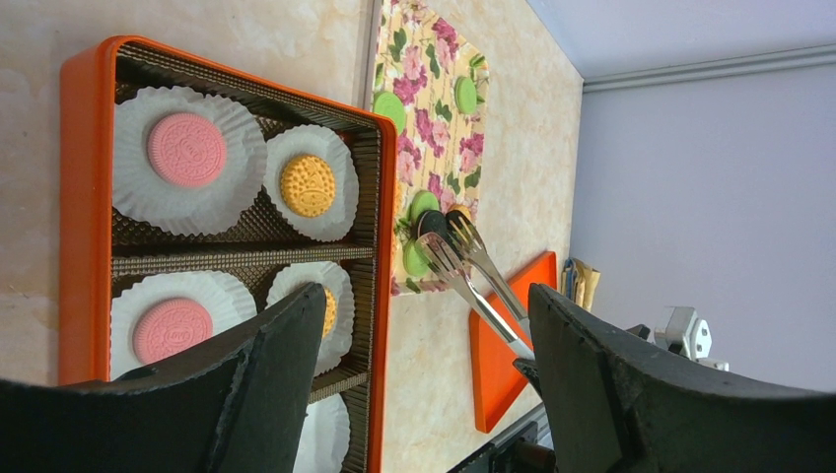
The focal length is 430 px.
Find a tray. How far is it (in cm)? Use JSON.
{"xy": [137, 250], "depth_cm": 22.8}
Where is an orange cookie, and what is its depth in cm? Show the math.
Location: (309, 184)
Edges: (308, 155), (308, 217)
Span in pixels = 217 − 155 = 62 px
Real span ≈ 4.7 cm
Depth = focal length × real span / span in pixels = 430 × 4.7 / 62 = 32.6 cm
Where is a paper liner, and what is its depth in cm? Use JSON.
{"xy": [192, 211], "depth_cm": 26.3}
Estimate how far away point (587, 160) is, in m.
1.015
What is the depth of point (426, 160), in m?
0.470
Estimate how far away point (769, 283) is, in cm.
79.5
